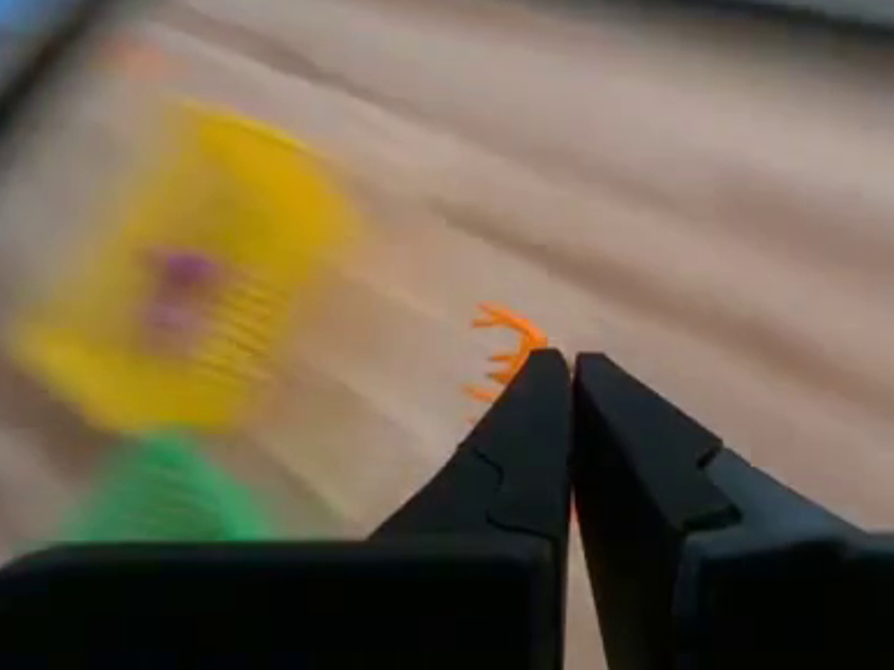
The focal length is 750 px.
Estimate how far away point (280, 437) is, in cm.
34.1
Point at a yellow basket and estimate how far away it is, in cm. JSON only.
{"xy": [239, 204], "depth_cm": 40.4}
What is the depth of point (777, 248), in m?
0.284
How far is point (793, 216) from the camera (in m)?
0.287
